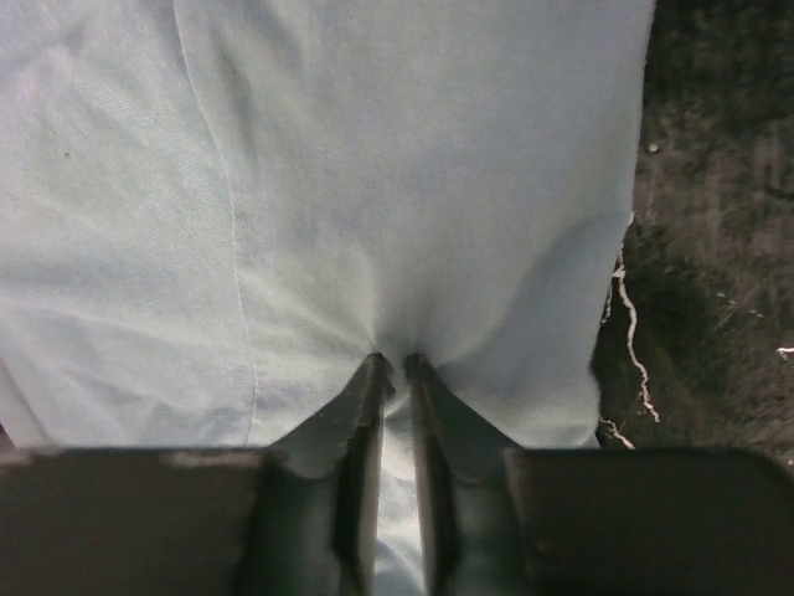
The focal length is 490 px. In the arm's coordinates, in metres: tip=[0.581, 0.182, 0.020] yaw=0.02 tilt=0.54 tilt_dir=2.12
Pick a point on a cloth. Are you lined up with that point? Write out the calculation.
Cloth: pixel (261, 193)
Going straight down, the gripper lands at: (397, 363)
Error right in the picture ~ -0.037 m
Error up in the picture ~ 0.053 m
Picture right, in the arm's axes = (cos(yaw), sin(yaw)) = (cos(0.02), sin(0.02)) = (1.000, 0.020)
Picture up, in the arm's axes = (-sin(yaw), cos(yaw)) = (-0.020, 1.000)
Move = error right * picture right + error up * picture up = -0.037 * (1.000, 0.020) + 0.053 * (-0.020, 1.000) = (-0.038, 0.052) m
New position = tip + move = (0.581, 0.182) + (-0.038, 0.052) = (0.543, 0.234) m
Distance to move = sqrt((-0.038)**2 + 0.052**2) = 0.064 m
Lined up (within 0.02 m)? 0.064 >= 0.02, so no
